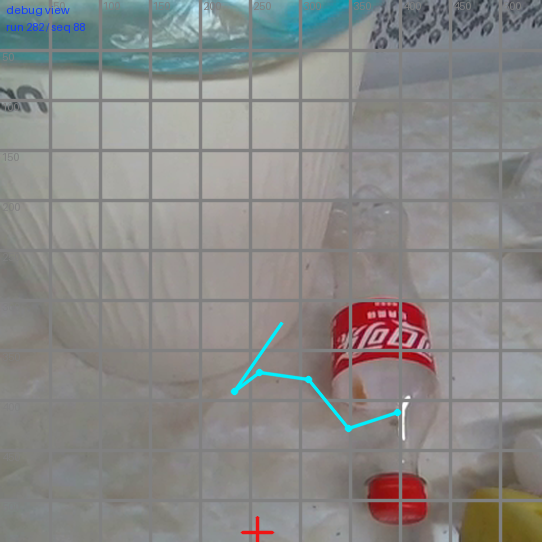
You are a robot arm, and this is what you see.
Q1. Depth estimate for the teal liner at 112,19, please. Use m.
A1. approximately 0.173 m

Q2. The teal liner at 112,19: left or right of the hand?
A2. left

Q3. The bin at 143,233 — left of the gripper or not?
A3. yes

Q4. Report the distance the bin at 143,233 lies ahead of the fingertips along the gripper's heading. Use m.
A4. approximately 0.183 m

